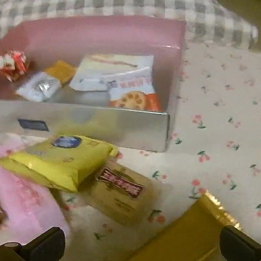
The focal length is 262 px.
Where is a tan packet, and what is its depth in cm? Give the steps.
Pixel: (122, 195)
Edges: (93, 179), (151, 210)
Size in pixels = √((151 − 93)² + (210 − 179)²) = 66 px
Physical size ≈ 5.1 cm
Distance = focal length × physical size / size in pixels = 262 × 5.1 / 66 = 20.2 cm
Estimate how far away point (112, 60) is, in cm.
29.1
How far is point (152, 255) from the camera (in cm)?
17.8
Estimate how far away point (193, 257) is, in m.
0.175
